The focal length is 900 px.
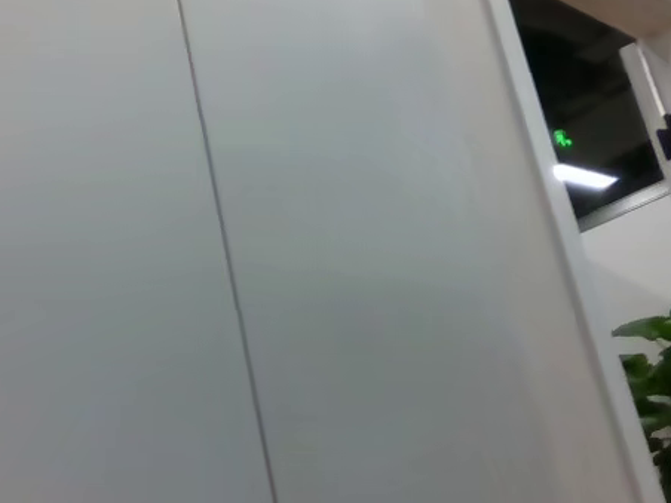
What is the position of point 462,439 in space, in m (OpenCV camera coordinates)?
(0.142, 0.211, 1.008)

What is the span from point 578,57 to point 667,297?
6.831 feet

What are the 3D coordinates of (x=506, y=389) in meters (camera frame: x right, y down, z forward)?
(0.212, 0.171, 1.121)

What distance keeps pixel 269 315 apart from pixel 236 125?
20.0 cm

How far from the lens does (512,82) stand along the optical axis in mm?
1486

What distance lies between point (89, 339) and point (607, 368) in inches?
36.64

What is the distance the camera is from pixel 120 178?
763 millimetres

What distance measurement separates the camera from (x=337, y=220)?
0.974m

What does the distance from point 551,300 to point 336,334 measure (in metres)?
0.510

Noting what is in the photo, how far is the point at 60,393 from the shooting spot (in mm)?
645

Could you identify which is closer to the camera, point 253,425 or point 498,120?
point 253,425

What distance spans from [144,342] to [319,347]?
0.214 metres

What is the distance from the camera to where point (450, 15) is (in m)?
1.379

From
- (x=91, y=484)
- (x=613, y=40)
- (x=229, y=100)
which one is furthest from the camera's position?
(x=613, y=40)

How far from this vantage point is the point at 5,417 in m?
0.607

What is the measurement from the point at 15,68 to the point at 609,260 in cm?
576.0

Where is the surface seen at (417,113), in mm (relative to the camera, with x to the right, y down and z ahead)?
(107, -181, 1194)

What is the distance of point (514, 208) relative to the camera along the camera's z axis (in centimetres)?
132.2

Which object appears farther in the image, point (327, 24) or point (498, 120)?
point (498, 120)

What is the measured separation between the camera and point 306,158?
0.972 m

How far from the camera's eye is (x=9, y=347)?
628mm

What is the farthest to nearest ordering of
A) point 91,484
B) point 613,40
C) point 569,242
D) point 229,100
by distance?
point 613,40, point 569,242, point 229,100, point 91,484

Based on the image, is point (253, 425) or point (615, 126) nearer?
point (253, 425)
